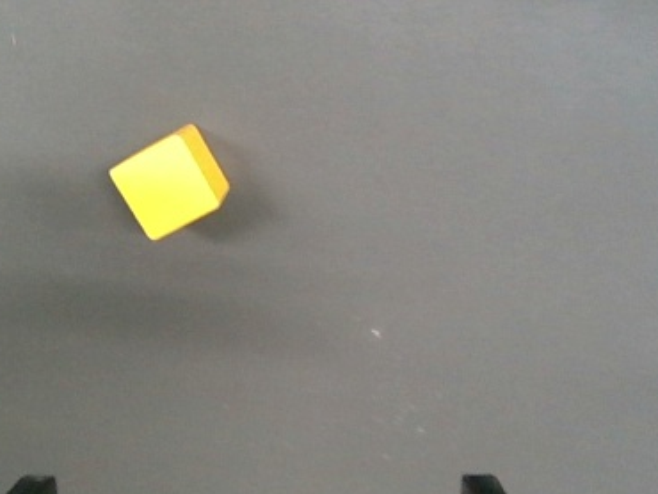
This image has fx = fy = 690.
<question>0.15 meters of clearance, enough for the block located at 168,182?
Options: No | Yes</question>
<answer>Yes</answer>
